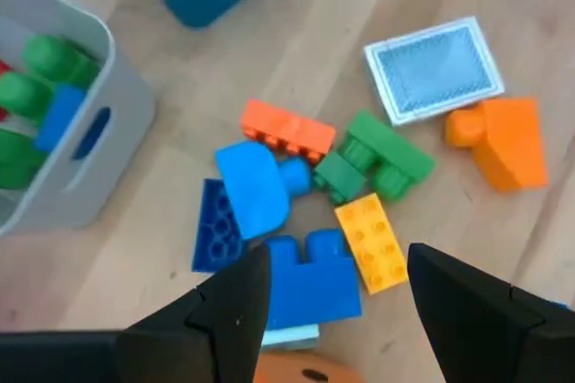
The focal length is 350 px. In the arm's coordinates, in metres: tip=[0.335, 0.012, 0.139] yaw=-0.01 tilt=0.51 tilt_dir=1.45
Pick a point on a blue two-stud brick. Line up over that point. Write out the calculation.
Blue two-stud brick: pixel (305, 279)
Where the gripper would land: (310, 252)
Offset right in the picture: about -0.004 m
Offset up in the picture: about -0.017 m
Picture right, in the arm's axes = (cos(yaw), sin(yaw)) = (cos(-0.01), sin(-0.01)) = (1.000, -0.010)
Picture up, in the arm's axes = (-sin(yaw), cos(yaw)) = (0.010, 1.000)
Move = offset right * picture right + offset up * picture up = -0.004 * (1.000, -0.010) + (-0.017) * (0.010, 1.000) = (-0.004, -0.017) m
Target = tip + move = (0.335, 0.012) + (-0.004, -0.017) = (0.331, -0.005) m
Length of the move = sqrt((-0.004)^2 + (-0.017)^2) = 0.017 m
Lined up to begin with (within 0.02 m)? 0.017 < 0.02, so yes
